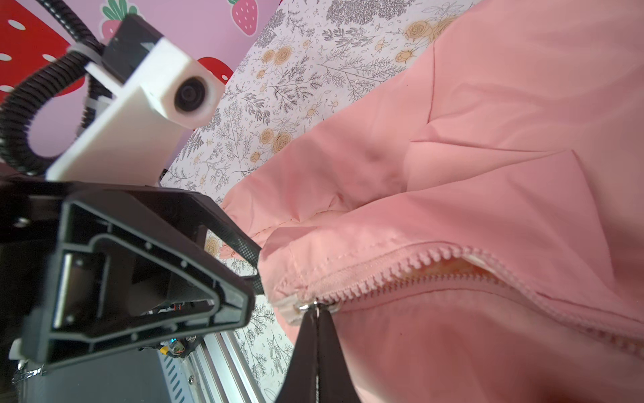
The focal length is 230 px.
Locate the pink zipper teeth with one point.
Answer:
[401, 269]

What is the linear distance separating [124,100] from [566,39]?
0.310 metres

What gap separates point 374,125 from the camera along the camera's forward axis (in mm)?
278

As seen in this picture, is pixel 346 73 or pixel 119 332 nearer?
pixel 119 332

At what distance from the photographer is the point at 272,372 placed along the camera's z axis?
268 millimetres

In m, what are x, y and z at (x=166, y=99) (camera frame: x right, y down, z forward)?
(-0.076, -0.046, 0.114)

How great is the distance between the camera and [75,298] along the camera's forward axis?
0.087 m

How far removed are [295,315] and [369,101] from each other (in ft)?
0.852

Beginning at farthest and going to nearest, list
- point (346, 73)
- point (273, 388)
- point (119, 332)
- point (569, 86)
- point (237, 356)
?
1. point (346, 73)
2. point (237, 356)
3. point (273, 388)
4. point (569, 86)
5. point (119, 332)

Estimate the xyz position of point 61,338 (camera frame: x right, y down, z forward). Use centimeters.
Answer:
(-9.6, 4.9, 8.4)

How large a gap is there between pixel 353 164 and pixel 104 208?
0.232 m

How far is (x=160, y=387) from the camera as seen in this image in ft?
1.071

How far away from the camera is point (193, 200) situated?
14.0 centimetres

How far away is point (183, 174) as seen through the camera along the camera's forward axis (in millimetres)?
475

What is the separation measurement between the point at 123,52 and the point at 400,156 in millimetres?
235

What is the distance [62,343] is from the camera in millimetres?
88

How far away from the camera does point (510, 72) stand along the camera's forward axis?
202mm

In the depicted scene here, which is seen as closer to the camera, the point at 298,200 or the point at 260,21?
the point at 298,200
